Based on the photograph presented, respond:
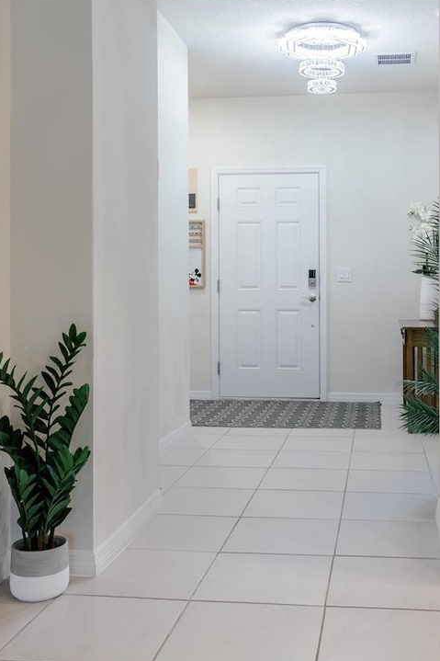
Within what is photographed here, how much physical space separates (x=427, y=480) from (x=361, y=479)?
0.34 metres

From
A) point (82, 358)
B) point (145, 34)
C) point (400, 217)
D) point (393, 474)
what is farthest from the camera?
point (400, 217)

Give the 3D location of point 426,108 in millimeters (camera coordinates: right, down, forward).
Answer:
(1744, -1875, 7138)

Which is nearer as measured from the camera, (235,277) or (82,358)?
(82,358)

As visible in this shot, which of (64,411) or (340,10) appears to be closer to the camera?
(64,411)

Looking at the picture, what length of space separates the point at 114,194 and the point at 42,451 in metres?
1.01

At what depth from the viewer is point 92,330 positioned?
10.0 feet

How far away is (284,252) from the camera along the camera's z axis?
24.4ft

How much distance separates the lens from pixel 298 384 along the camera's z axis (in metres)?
7.46

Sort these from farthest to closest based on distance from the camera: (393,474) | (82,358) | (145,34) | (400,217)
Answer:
(400,217) → (393,474) → (145,34) → (82,358)

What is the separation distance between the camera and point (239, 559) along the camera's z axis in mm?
3209

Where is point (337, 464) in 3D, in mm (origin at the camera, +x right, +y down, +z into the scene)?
(656, 747, 4820)

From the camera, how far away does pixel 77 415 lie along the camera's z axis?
2855 millimetres

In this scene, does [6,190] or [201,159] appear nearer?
[6,190]

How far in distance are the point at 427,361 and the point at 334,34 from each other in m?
2.36

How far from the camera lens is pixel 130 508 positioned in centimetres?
352

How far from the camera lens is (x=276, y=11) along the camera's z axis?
16.4ft

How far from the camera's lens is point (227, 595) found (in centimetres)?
284

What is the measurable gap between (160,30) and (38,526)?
10.9ft

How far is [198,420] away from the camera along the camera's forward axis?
6.40 m

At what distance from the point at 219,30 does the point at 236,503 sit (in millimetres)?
3048

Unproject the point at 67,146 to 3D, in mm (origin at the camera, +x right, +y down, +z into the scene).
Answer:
(-550, -663, 3054)

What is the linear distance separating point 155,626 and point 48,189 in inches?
60.2
